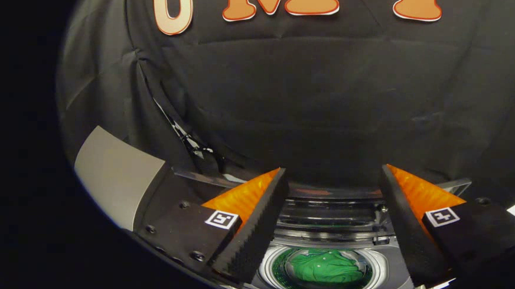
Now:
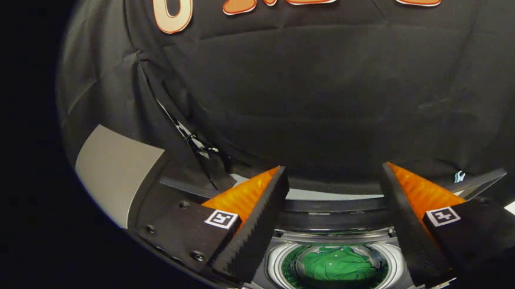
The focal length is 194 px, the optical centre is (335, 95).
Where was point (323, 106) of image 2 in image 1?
[318, 115]
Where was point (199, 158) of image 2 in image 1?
[194, 158]
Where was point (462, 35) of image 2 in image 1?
[460, 50]
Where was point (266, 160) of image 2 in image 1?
[259, 162]
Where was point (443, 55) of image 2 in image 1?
[439, 69]
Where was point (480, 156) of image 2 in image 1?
[470, 168]
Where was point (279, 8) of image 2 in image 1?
[279, 17]
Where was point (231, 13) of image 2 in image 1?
[231, 19]
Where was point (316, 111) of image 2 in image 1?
[311, 119]
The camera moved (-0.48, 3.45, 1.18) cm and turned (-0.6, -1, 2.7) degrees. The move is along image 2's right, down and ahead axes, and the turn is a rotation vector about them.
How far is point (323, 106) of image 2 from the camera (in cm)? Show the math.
Same point in image 1: (318, 115)
Lens distortion: small
With the camera's turn undone = (318, 115) rotated by (0.6, 1, -2.7) degrees = (322, 114)
Shift in y = 114 - 106 = 8 px, too small to triangulate
Depth by eye ~ 73.6 cm
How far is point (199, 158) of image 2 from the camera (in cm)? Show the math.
Same point in image 1: (194, 158)
Lens distortion: too large to triangulate
Depth by eye ~ 104.3 cm
